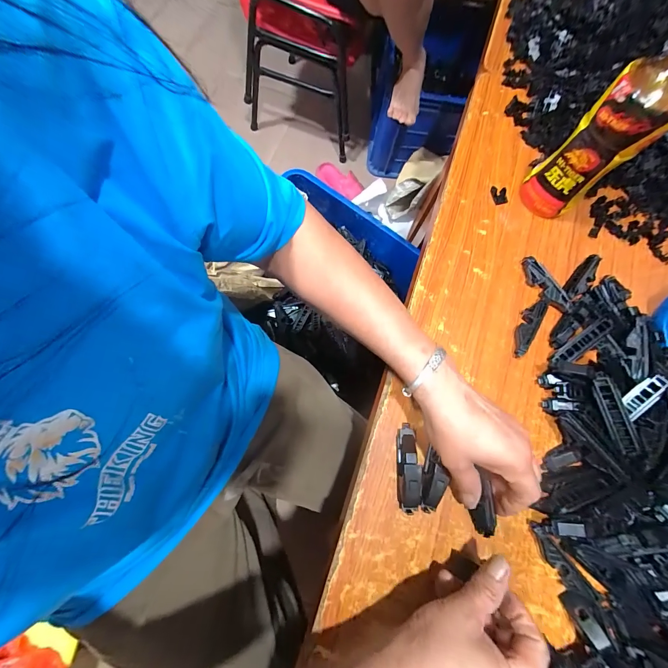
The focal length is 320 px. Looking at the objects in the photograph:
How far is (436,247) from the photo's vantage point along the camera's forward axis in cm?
40.0

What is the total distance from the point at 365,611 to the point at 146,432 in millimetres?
253

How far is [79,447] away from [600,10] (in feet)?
2.65

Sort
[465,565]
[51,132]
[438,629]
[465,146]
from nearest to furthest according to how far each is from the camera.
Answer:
1. [51,132]
2. [438,629]
3. [465,565]
4. [465,146]

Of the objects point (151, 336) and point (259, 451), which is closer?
point (151, 336)

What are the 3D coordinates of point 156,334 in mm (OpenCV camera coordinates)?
(-124, 0, 222)

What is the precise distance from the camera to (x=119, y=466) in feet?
0.79

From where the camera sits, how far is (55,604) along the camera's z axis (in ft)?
0.70

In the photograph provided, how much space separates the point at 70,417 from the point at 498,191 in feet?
1.65

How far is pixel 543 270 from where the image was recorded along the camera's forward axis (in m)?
0.38

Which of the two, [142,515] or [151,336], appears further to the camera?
[142,515]

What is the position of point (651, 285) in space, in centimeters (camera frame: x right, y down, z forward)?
(40.8, -6.3, 40.9)

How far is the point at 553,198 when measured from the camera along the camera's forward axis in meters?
0.40

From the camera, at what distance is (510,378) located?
36.3 centimetres

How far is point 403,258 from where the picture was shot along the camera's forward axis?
764mm

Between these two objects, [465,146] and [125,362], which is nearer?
[125,362]

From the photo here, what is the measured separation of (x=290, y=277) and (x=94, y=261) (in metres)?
0.16

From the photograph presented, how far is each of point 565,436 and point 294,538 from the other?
0.80 metres

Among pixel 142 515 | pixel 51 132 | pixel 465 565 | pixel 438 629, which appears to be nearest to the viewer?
pixel 51 132

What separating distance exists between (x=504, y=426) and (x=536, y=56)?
57.1cm

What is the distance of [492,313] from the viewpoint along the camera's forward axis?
15.03 inches

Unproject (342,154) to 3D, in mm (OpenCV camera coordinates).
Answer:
(31, -649, 1149)

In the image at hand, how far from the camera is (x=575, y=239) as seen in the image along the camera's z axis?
424 millimetres
